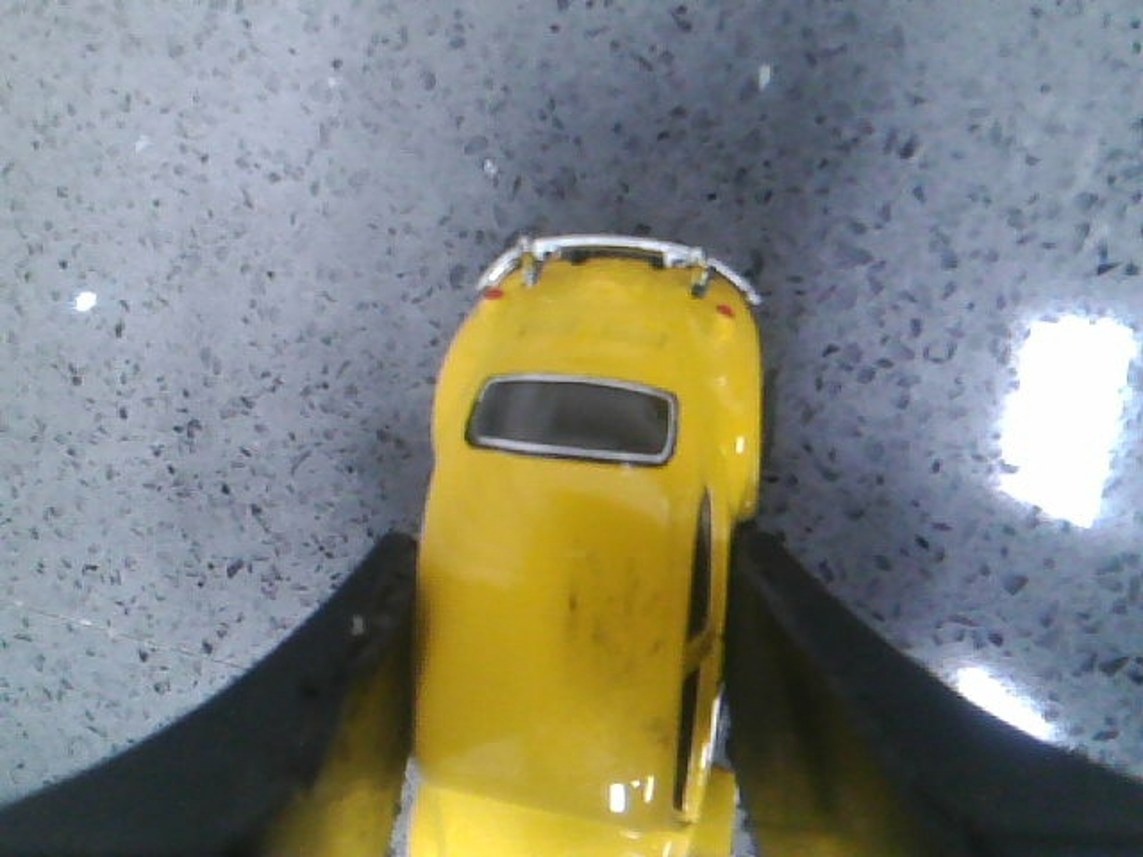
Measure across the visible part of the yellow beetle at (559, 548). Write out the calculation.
Real size ≈ 3.7 cm
Opposite edges: (422, 539), (728, 561)
Apparent size = √((728 − 422)² + (561 − 539)²) = 307 px
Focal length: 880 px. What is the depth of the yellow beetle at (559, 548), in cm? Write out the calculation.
Depth = focal length × real size / apparent size = 880 × 3.7 / 307 = 10.6 cm
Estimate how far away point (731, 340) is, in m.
0.114
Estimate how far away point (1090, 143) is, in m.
0.116
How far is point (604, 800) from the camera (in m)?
0.101
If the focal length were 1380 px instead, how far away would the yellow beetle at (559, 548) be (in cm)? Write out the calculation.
Depth = focal length × real size / apparent size = 1380 × 3.7 / 307 = 16.6 cm
